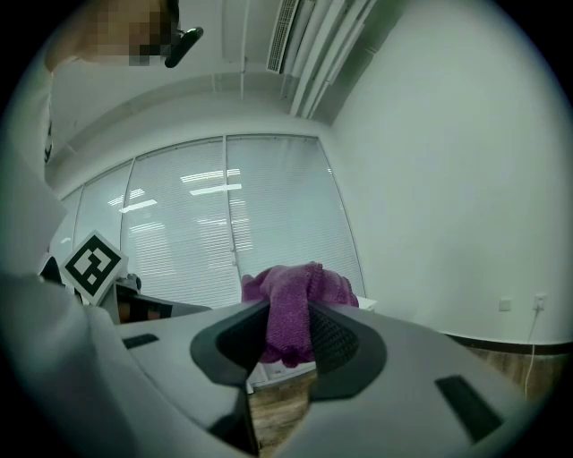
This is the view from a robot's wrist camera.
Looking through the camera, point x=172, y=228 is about 0.929 meters away.
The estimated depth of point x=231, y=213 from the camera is 1.084 meters.
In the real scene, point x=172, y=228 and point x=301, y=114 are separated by 2.042 meters, point to point.
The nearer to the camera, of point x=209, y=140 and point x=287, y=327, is point x=287, y=327.
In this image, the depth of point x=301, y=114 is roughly 1.519 meters.
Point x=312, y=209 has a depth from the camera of 1.257 meters.
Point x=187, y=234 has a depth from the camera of 0.951 meters.
